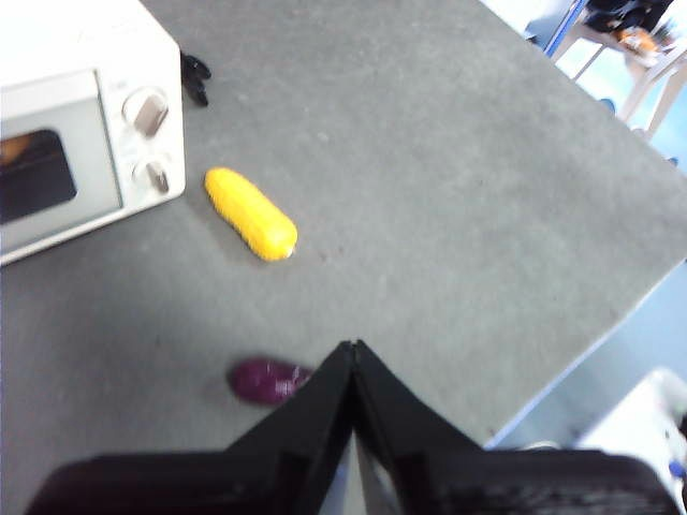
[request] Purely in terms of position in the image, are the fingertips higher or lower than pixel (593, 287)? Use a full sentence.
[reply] The fingertips are lower in the image.
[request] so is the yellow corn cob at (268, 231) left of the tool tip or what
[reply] Yes
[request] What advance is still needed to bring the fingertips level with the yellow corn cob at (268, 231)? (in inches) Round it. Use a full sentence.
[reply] The gripper's remaining advance to be level with the yellow corn cob at (268, 231) is 14 inches.
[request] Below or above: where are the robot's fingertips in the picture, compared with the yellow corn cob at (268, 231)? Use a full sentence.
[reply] In the picture, the robot's fingertips are below the yellow corn cob at (268, 231).
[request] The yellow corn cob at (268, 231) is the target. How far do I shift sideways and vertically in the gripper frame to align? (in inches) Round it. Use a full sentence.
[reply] In the tool frame, pointing the fingers straight at the yellow corn cob at (268, 231) calls for a shift of 3 inches left and 3 inches down.
